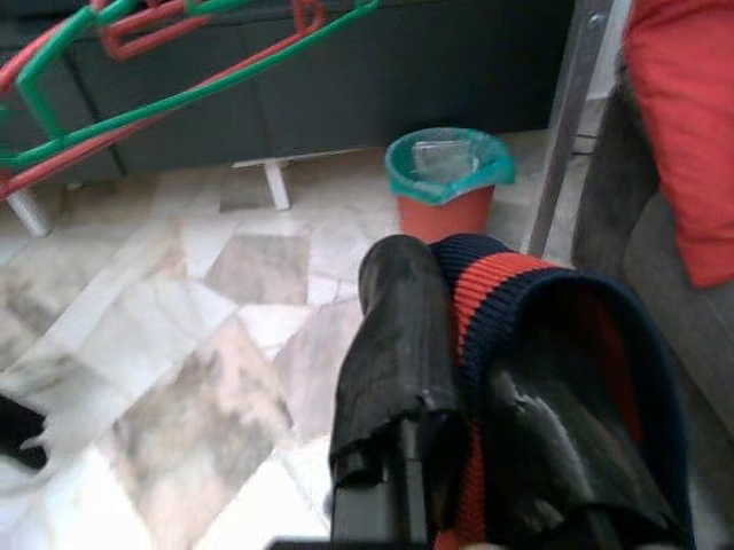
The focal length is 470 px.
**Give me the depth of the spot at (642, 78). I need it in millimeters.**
593 millimeters.

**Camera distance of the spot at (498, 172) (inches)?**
37.4 inches.

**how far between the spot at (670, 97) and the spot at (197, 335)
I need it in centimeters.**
98.2 centimeters.

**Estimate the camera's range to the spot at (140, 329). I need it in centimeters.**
108.6 centimeters.

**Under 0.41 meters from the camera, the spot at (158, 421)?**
No.

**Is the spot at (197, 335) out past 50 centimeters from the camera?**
Yes.

